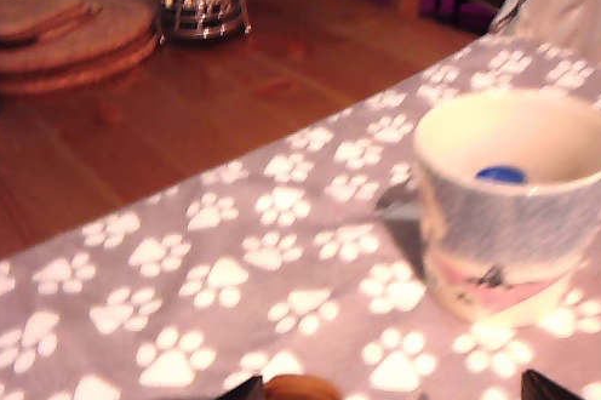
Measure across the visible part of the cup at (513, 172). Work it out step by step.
Actual size ≈ 10.7 cm
Edge pixels: (491, 323), (526, 89)
Apparent size = √((526 - 491)² + (323 - 89)²) = 237 px
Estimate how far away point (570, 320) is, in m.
0.248
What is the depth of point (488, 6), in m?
2.222
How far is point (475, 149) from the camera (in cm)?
26.0
